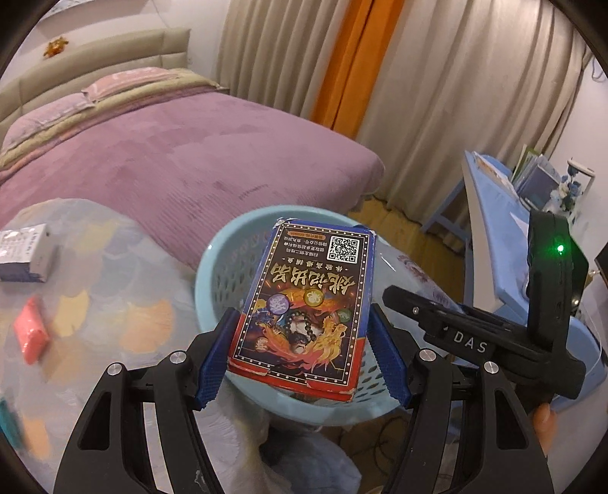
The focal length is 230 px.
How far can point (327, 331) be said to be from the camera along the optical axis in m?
0.103

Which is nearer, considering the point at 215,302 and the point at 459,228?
the point at 215,302

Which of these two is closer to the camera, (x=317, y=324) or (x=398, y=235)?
(x=317, y=324)

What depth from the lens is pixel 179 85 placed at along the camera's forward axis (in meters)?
1.158

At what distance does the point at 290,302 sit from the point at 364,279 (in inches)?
1.57

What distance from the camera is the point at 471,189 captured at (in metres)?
0.734

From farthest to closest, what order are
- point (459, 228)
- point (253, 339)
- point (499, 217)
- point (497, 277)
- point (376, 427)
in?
1. point (459, 228)
2. point (376, 427)
3. point (499, 217)
4. point (497, 277)
5. point (253, 339)

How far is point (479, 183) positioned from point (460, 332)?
0.890 m

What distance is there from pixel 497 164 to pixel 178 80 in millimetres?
2271

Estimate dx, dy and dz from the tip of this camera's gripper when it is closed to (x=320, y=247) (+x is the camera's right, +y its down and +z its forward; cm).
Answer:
(0.9, -3.7, 0.3)

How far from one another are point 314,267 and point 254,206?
48.4 cm

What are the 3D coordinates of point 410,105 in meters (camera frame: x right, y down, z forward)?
(0.722, -1.004, 1.261)

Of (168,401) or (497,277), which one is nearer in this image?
(168,401)

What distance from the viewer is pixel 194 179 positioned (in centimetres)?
59.3

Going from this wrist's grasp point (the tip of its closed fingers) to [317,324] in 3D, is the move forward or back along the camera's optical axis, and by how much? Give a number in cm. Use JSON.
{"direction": "back", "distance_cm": 2.5}

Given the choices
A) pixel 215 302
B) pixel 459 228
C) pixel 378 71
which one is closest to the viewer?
pixel 215 302

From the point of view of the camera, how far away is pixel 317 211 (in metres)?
0.320

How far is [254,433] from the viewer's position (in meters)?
0.132

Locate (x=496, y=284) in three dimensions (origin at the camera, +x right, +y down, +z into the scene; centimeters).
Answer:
(33.1, 5.6, 30.1)

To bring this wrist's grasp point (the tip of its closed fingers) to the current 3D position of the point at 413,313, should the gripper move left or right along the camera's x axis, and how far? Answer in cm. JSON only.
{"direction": "right", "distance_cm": 7.1}

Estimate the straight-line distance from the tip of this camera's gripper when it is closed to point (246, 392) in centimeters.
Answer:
7.9

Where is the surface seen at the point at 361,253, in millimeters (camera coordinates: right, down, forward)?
(31, 1, 128)

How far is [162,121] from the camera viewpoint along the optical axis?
86.6cm

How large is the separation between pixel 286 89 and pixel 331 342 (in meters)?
2.116

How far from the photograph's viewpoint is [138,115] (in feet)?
2.982

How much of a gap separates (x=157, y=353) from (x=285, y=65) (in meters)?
2.114

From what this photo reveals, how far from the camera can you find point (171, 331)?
0.158 m
